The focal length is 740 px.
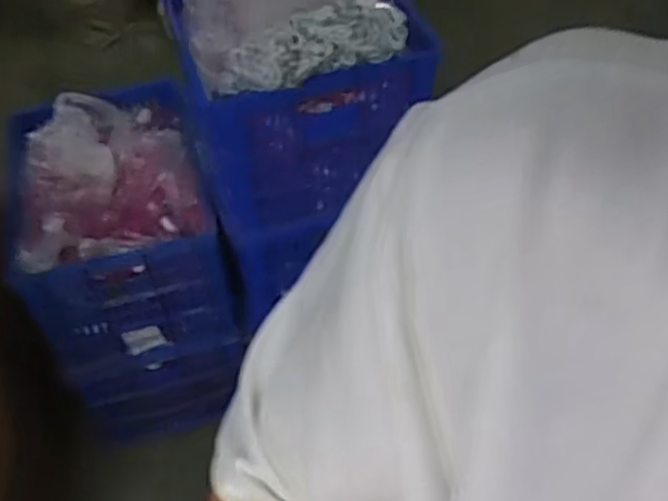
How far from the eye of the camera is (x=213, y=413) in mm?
1492

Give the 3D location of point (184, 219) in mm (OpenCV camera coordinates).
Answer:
(-261, -54, 1277)

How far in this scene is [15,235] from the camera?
1241 mm

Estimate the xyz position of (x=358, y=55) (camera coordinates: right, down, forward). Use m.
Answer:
(0.032, -0.263, 0.994)

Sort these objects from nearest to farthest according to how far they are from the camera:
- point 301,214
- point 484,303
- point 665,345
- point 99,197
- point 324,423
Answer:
point 665,345 → point 484,303 → point 324,423 → point 301,214 → point 99,197

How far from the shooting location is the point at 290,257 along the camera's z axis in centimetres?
125.7

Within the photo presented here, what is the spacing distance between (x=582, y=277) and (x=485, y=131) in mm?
50

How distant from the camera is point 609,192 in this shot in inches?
7.59

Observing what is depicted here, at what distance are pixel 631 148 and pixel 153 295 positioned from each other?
1.151 meters

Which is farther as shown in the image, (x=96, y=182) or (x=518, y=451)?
(x=96, y=182)

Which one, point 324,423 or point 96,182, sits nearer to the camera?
point 324,423

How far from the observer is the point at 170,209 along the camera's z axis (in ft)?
4.281

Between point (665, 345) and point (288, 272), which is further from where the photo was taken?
point (288, 272)

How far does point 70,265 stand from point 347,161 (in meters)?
0.480

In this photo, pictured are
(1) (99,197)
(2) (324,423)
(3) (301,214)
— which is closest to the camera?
(2) (324,423)

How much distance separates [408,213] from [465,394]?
0.188 feet

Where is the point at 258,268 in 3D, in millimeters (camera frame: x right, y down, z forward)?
(-130, 30, 1262)

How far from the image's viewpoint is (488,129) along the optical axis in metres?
0.213

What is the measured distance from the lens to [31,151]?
1.446 metres

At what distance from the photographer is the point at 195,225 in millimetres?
1267

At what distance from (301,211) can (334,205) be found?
5.5 cm

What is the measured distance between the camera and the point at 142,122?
1.499m

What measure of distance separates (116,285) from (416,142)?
109.0cm
